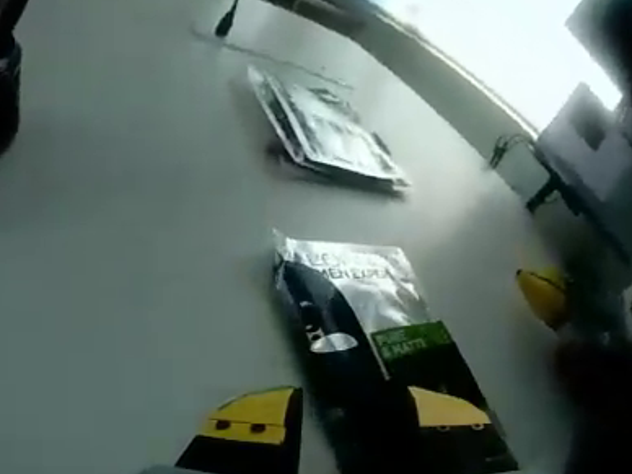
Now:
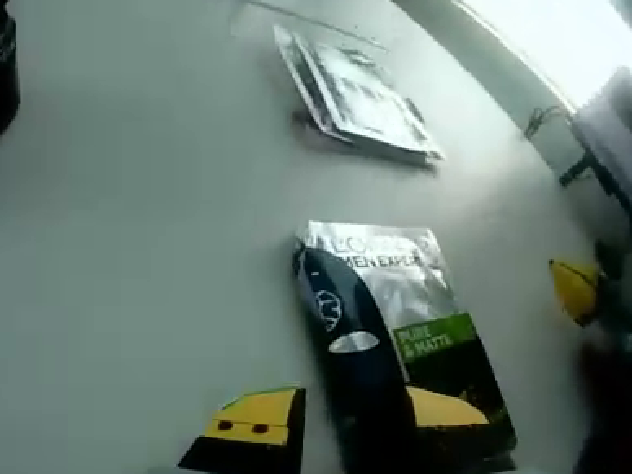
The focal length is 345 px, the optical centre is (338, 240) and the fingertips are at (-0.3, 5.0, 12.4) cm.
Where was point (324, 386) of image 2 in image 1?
[309, 386]
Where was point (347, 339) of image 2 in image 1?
[327, 340]
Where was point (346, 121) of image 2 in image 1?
[316, 152]
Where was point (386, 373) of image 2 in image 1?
[369, 373]
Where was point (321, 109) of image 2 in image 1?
[293, 142]
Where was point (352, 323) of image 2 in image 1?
[330, 326]
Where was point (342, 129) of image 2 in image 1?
[314, 159]
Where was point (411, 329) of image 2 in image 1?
[387, 333]
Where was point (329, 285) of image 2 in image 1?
[307, 294]
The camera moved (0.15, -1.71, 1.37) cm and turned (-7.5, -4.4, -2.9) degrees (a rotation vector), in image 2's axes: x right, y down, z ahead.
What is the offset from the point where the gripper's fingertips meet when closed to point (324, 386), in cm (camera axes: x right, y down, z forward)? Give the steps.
Match in image 1: (309, 386)
Lens distortion: small
Corrected for the turn = (309, 386) rotated by (7.5, 4.4, 2.9) degrees = (330, 334)
Shift in y = 334 - 386 = -52 px
Pixels from centre = 334 - 240 = 94 px
Depth = (focal length * move down - pixels from centre * move ahead) / shift = (345 * (-1.71) - 94 * 1.37) / (-52) = (-589.95 - 128.78) / (-52) = -718.73 / (-52) = 13.8 cm
Right of the camera ≈ -0.6 cm
Down from the camera ≈ 6.3 cm
From the fingertips = (right, down, depth) - fingertips = (-0.6, 6.3, 13.8) - (-0.3, 5.0, 12.4) = (-0.3, 1.3, 1.4) cm
Between the fingers? maybe
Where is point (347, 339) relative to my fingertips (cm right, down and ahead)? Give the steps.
Match in image 1: (327, 340)
Lens distortion: small
Corrected for the turn = (327, 340) rotated by (7.5, 4.4, 2.9) degrees = (350, 293)
Shift in y = 293 - 339 = -46 px
Pixels from centre = 293 - 240 = 53 px
Depth = (focal length * move down - pixels from centre * move ahead) / shift = (345 * (-1.71) - 53 * 1.37) / (-46) = (-589.95 - 72.61) / (-46) = -662.56 / (-46) = 14.4 cm
Right of the camera ≈ 0.4 cm
Down from the camera ≈ 4.3 cm
From the fingertips = (right, down, depth) - fingertips = (0.4, 4.3, 14.4) - (-0.3, 5.0, 12.4) = (0.7, -0.7, 2.0) cm
Between the fingers? no
